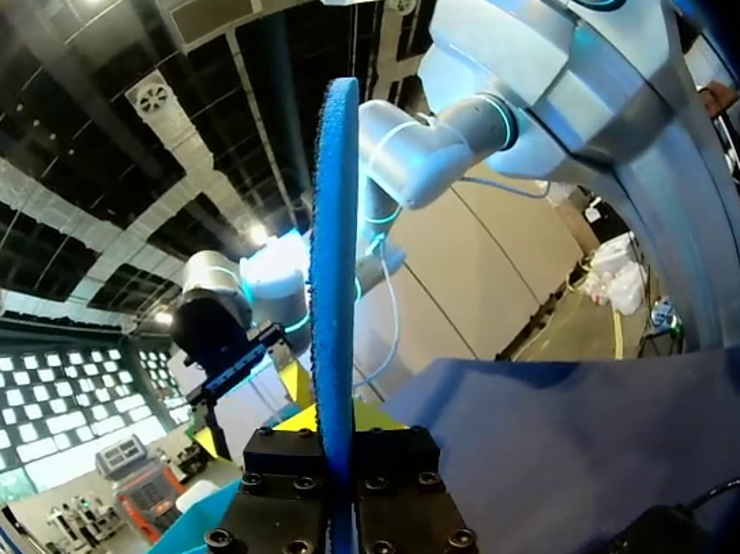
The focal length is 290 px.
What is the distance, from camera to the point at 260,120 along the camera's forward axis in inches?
208.41

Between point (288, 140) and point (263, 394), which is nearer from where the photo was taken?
point (263, 394)

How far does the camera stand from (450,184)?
0.423m

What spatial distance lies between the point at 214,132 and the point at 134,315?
6106 mm

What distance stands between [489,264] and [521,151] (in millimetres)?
1996

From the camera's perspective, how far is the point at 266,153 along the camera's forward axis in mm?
6094

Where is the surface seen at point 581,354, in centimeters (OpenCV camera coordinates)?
(135.5, 46.3, 141.8)

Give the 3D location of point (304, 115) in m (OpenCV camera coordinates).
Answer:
(-1.401, -3.722, 5.713)

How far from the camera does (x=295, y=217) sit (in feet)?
26.539

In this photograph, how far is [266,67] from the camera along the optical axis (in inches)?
171.49

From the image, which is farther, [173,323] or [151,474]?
[151,474]

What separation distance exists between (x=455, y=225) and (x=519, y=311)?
0.948m

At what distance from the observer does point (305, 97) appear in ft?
17.505

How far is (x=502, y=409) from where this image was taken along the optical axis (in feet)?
1.480

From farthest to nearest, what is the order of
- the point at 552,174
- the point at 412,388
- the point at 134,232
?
the point at 134,232 → the point at 412,388 → the point at 552,174

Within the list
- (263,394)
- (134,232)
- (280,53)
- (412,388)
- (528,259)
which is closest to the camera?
(412,388)

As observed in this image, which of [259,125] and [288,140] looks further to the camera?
[288,140]

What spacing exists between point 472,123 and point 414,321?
188.9 cm

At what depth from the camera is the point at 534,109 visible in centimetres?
39.2

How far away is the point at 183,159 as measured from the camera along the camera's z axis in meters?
4.729

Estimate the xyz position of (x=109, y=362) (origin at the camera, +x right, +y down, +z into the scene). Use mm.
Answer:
(-7360, 2393, 5421)

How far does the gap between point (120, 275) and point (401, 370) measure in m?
7.318

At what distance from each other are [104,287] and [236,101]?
18.625ft
